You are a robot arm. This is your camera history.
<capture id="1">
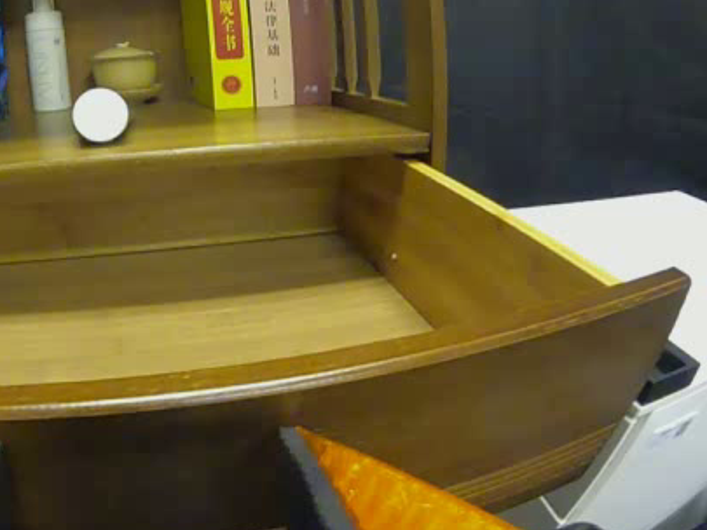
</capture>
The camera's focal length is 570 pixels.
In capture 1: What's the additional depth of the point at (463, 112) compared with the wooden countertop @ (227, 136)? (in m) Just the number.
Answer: 0.48
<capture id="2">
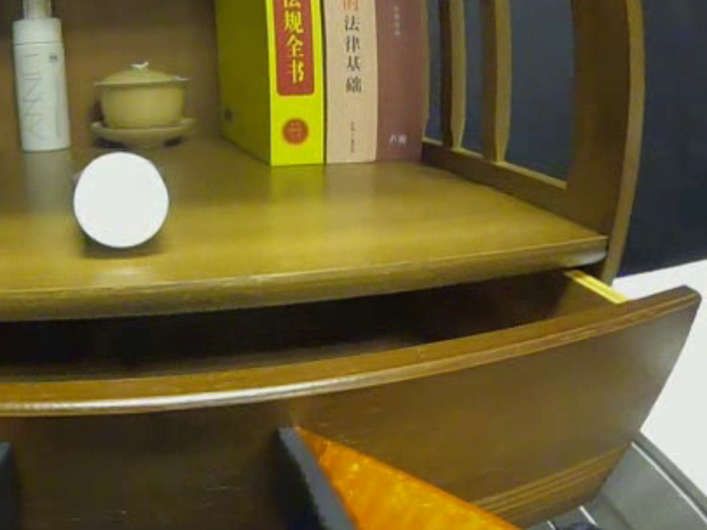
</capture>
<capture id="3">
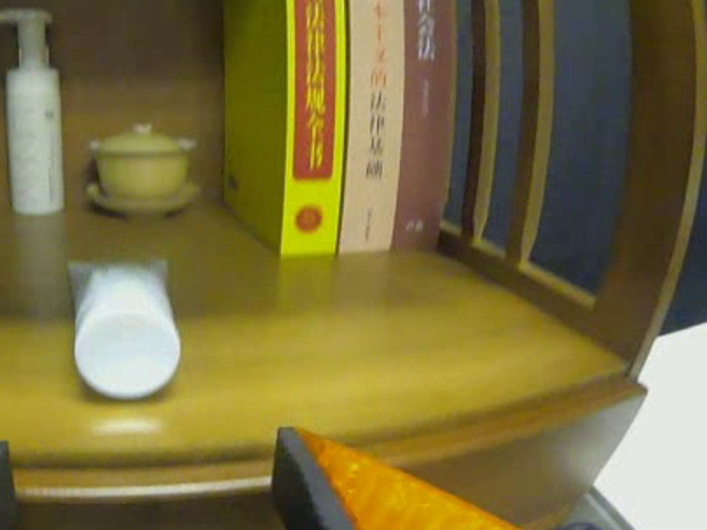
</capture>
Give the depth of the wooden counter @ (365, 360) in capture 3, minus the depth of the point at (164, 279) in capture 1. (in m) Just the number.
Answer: -0.19
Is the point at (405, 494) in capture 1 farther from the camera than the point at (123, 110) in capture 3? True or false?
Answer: False
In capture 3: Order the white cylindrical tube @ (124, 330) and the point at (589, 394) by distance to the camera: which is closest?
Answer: white cylindrical tube @ (124, 330)
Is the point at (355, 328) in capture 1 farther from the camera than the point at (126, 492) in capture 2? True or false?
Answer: True
